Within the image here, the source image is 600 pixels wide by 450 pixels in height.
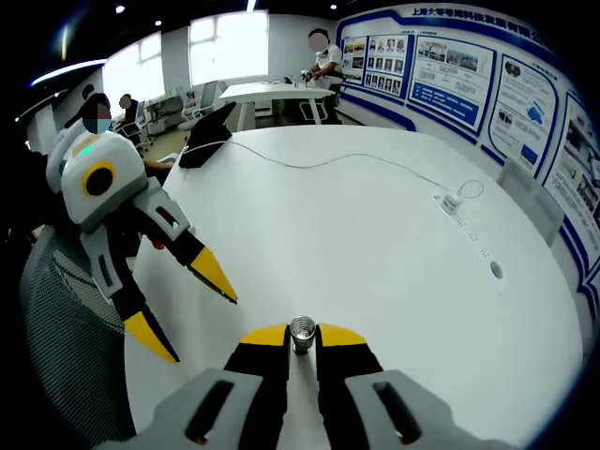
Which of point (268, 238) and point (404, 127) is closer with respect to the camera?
point (268, 238)

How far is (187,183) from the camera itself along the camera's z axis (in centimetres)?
36.8

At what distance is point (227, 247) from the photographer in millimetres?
255

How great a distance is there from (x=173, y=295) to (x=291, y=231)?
7.22 inches

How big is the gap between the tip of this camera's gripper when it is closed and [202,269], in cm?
8.6

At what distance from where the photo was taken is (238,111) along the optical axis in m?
1.87

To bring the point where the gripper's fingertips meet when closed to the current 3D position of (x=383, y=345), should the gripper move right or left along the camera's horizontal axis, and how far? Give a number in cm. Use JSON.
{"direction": "right", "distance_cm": 8.0}

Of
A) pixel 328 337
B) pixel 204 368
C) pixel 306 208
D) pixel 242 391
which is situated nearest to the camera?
pixel 242 391

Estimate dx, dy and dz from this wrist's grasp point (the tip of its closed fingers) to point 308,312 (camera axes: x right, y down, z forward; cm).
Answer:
(0.1, 2.4, 7.4)

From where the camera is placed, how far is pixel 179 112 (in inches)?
118.58

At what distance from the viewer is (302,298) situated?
211mm

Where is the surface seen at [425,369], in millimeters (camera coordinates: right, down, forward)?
(132, 150, 146)

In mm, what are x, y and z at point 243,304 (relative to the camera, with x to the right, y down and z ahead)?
(-67, 79, 202)

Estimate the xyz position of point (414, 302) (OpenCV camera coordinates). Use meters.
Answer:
(0.137, 0.086, 0.206)

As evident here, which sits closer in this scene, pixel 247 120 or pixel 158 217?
pixel 158 217

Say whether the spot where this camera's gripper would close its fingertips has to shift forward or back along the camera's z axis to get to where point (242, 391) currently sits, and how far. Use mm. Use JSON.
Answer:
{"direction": "back", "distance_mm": 81}

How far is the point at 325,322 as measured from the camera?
191 millimetres

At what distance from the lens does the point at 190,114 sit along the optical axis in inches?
78.33

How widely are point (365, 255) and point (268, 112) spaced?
436.2 cm

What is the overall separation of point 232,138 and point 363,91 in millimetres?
3425

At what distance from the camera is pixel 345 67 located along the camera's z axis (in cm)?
298.8

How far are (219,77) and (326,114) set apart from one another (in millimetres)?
2835

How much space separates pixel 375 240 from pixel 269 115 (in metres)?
4.14

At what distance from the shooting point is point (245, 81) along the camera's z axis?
3133 millimetres

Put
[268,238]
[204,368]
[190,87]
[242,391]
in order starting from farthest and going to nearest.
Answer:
[190,87] → [268,238] → [204,368] → [242,391]

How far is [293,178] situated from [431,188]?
1.065ft
